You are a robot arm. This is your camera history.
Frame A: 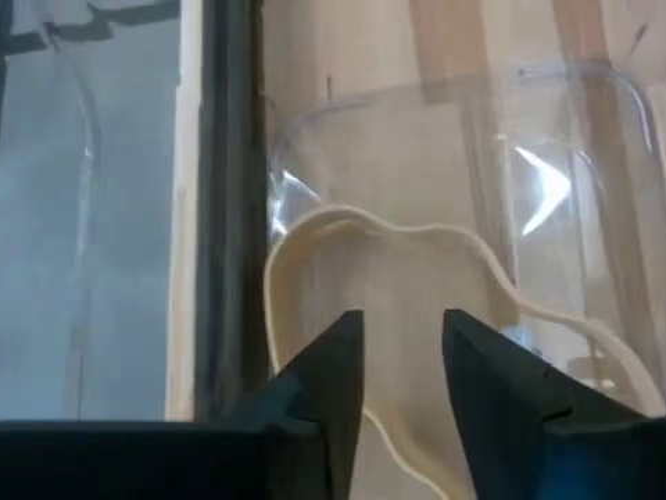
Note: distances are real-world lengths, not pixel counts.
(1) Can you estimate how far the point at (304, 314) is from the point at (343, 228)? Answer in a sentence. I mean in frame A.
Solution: The straight-line distance between the point at (343, 228) and the point at (304, 314) is 0.034 metres.
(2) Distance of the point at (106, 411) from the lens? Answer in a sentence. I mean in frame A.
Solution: In camera coordinates, the point at (106, 411) has a depth of 0.194 metres.
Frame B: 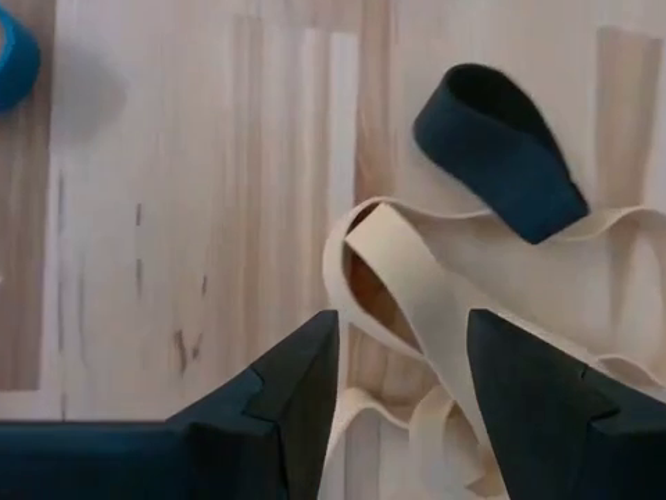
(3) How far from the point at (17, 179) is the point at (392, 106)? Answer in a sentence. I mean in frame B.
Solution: The direct distance between the point at (392, 106) and the point at (17, 179) works out to 0.112 metres.
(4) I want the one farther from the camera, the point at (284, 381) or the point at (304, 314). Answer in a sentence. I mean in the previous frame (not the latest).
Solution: Depth comparison of the point at (284, 381) and the point at (304, 314): the farther is the point at (304, 314).
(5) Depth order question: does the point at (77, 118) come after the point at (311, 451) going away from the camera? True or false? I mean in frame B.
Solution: true
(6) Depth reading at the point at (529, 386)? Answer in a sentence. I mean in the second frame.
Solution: The picture puts the point at (529, 386) at a depth of 0.072 metres.
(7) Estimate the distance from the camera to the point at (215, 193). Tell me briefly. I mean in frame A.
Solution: The depth at the point at (215, 193) is 0.172 metres.
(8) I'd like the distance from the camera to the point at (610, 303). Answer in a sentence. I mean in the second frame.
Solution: The camera is separated from the point at (610, 303) by 0.163 metres.
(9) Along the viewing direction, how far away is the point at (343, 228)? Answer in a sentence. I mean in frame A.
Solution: The range from the camera to the point at (343, 228) is 0.166 metres.
